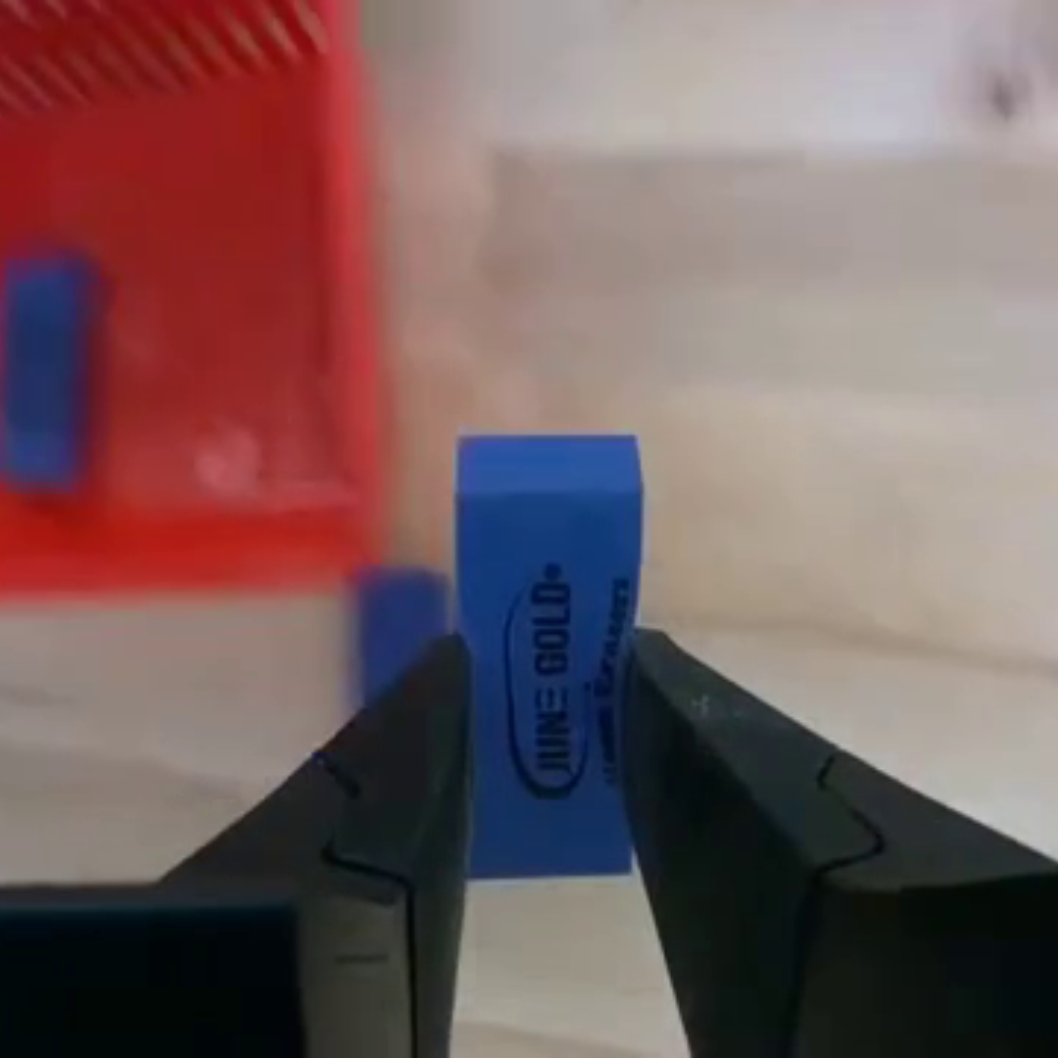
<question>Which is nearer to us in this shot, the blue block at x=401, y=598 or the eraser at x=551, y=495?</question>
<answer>The eraser</answer>
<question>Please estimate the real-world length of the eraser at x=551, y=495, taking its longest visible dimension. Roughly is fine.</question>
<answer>About 5 centimeters</answer>
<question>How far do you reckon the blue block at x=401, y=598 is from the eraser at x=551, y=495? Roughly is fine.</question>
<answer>About 10 centimeters</answer>
